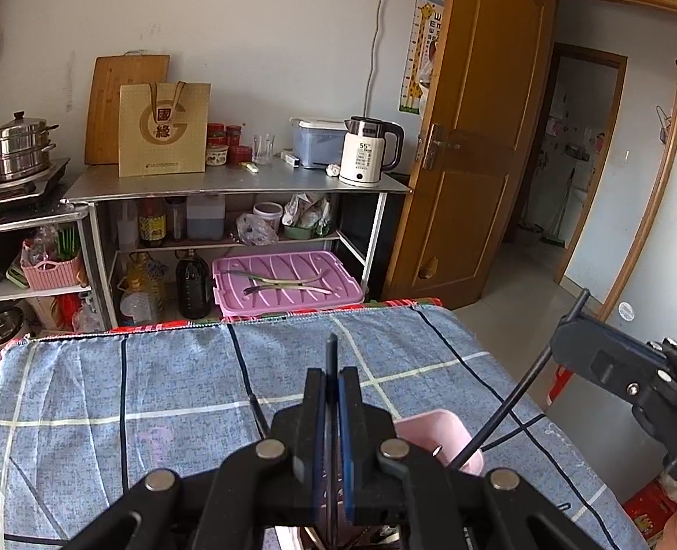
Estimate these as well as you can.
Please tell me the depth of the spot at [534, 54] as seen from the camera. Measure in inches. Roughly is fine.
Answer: It's about 51 inches away.
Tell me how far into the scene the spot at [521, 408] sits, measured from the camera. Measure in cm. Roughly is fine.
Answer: The camera is 45 centimeters from the spot at [521, 408].
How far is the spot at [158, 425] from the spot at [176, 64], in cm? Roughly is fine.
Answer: Straight line: 134 centimeters.
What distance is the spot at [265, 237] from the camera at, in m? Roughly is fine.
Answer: It's about 1.48 meters away.
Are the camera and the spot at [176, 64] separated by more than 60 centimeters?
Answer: Yes
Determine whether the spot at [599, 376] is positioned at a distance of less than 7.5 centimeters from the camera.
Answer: No
